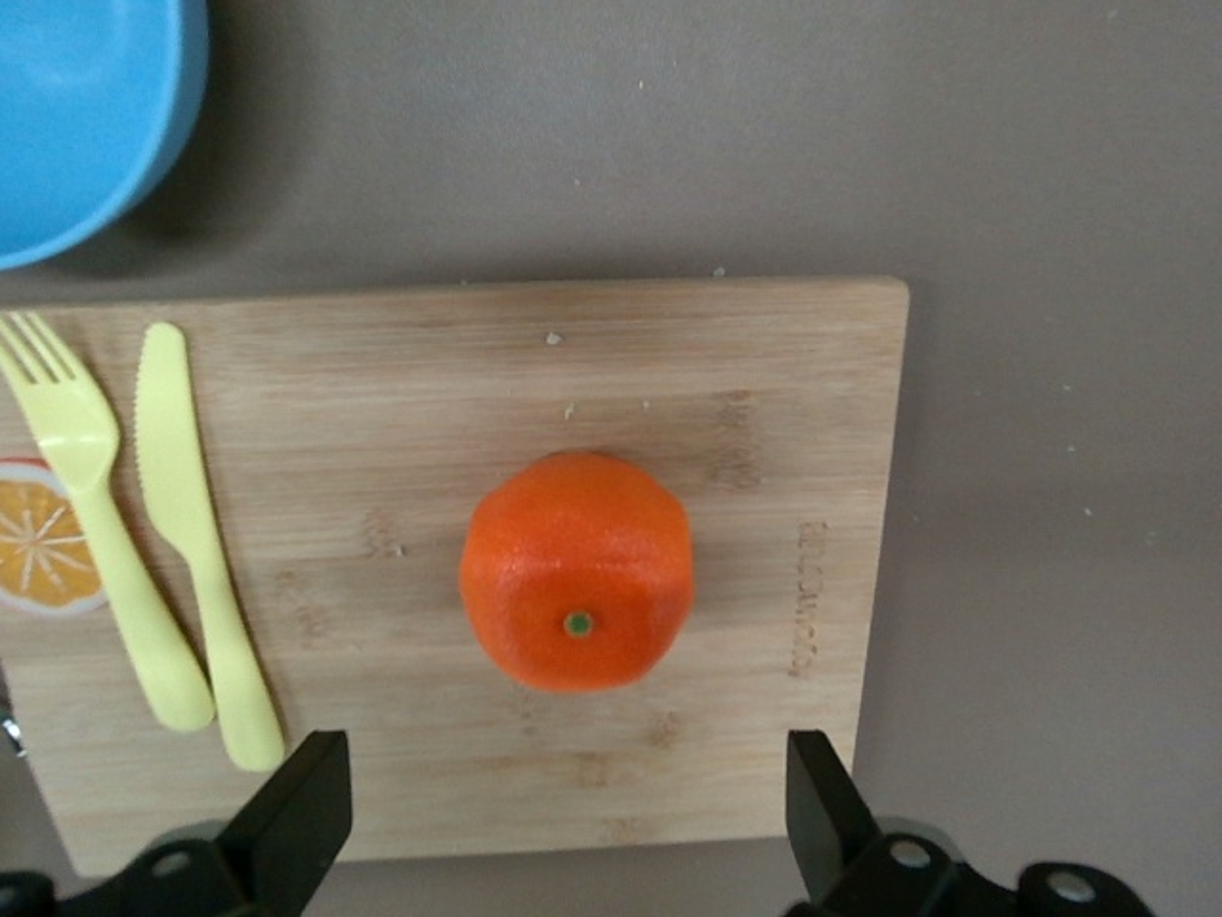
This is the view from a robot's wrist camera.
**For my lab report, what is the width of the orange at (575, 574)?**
around 6.8cm

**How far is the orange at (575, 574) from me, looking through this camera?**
around 20.6cm

